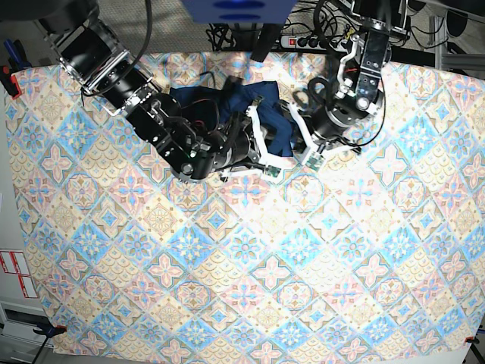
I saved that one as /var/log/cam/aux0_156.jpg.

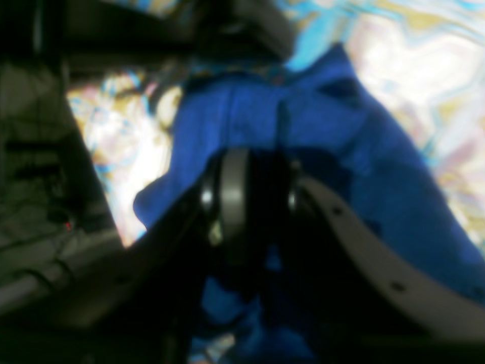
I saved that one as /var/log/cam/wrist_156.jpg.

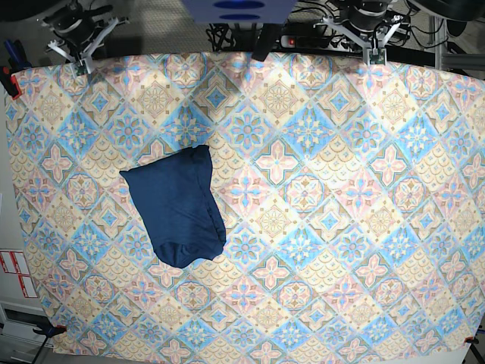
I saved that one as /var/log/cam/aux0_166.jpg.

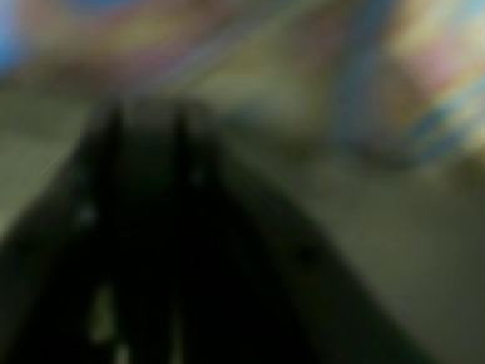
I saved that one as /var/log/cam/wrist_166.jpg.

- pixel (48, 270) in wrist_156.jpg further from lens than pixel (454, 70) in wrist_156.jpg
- yep
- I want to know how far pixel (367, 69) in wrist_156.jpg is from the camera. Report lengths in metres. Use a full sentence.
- Along the camera's viewing axis, pixel (367, 69) in wrist_156.jpg is 0.147 m out.
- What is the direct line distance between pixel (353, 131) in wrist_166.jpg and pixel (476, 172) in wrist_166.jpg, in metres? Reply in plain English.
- Straight-line distance, pixel (353, 131) in wrist_166.jpg to pixel (476, 172) in wrist_166.jpg: 0.035 m.
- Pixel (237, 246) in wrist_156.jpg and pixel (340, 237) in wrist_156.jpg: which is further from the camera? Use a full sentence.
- Between pixel (340, 237) in wrist_156.jpg and pixel (237, 246) in wrist_156.jpg, the one that lies farther from the camera is pixel (237, 246) in wrist_156.jpg.
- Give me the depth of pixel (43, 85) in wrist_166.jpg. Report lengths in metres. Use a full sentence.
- The distance between the lens and pixel (43, 85) in wrist_166.jpg is 0.158 m.
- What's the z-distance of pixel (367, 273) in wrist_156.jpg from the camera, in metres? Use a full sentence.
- The depth of pixel (367, 273) in wrist_156.jpg is 0.056 m.
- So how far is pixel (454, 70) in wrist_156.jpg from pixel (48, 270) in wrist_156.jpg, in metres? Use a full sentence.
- The distance separating pixel (454, 70) in wrist_156.jpg and pixel (48, 270) in wrist_156.jpg is roughly 0.301 m.
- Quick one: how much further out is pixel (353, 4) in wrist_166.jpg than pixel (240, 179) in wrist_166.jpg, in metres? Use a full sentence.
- The depth gap between pixel (240, 179) in wrist_166.jpg and the farther pixel (353, 4) in wrist_166.jpg is 0.073 m.
